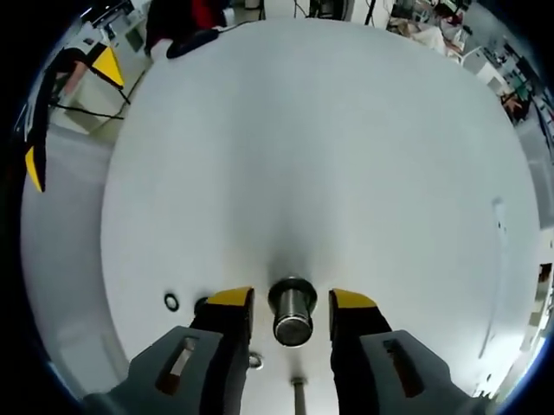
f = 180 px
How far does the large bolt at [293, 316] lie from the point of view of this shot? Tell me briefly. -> Looking through the camera, the large bolt at [293, 316] is about 0.074 metres away.
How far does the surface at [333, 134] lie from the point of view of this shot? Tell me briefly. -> Looking through the camera, the surface at [333, 134] is about 0.161 metres away.
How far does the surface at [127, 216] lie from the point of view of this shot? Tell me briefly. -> Looking through the camera, the surface at [127, 216] is about 0.154 metres away.
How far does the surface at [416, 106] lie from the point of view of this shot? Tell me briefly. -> Looking through the camera, the surface at [416, 106] is about 0.170 metres away.
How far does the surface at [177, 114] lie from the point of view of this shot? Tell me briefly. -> Looking through the camera, the surface at [177, 114] is about 0.176 metres away.
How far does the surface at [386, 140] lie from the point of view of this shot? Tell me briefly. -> Looking through the camera, the surface at [386, 140] is about 0.159 metres away.
